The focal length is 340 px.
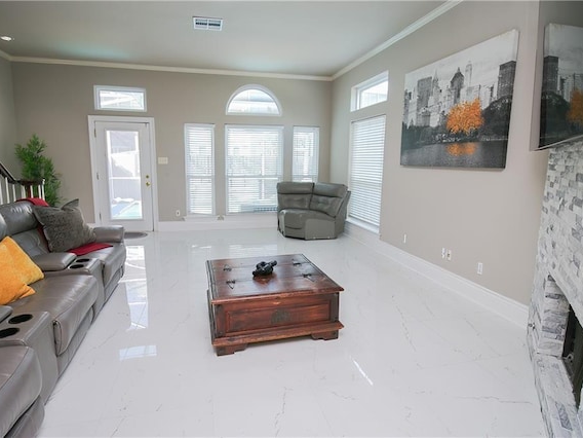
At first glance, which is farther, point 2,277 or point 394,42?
point 394,42

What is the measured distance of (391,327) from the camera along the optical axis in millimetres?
2793

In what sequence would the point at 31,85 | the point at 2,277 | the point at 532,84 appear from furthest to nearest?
the point at 31,85 → the point at 532,84 → the point at 2,277

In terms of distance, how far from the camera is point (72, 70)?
5.54 meters

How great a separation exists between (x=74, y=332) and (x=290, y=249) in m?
3.37

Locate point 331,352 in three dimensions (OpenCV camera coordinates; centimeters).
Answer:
(27, 93, 241)

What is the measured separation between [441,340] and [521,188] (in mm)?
1432

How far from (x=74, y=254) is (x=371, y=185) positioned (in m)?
4.23

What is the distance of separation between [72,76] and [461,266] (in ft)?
21.1

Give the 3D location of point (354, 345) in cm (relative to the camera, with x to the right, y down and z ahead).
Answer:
(45, 92, 250)

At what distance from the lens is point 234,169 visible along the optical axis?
6610 mm

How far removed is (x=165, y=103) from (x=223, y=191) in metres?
1.88

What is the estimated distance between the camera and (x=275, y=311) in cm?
244

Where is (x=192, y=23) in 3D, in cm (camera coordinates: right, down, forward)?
(-118, -233, 402)

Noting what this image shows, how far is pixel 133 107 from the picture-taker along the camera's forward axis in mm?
5935

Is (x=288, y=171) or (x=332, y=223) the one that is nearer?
(x=332, y=223)

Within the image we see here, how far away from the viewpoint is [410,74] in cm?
425

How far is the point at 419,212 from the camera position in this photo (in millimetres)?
4235

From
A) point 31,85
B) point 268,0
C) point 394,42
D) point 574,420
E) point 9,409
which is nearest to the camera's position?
point 9,409

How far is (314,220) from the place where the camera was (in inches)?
227

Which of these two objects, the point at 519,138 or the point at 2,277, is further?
the point at 519,138

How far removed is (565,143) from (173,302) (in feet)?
10.0

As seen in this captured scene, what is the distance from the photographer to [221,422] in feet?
5.70
